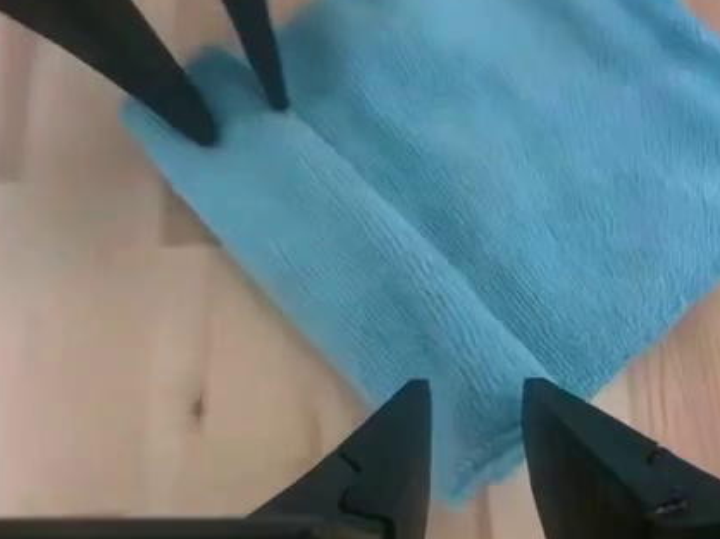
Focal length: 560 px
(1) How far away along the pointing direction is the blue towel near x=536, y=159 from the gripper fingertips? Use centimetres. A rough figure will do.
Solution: Roughly 8 centimetres ahead of the tips.
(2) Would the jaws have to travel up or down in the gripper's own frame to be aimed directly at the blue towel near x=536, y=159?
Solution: Go up.
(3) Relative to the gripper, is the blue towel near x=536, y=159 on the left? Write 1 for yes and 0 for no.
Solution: 0
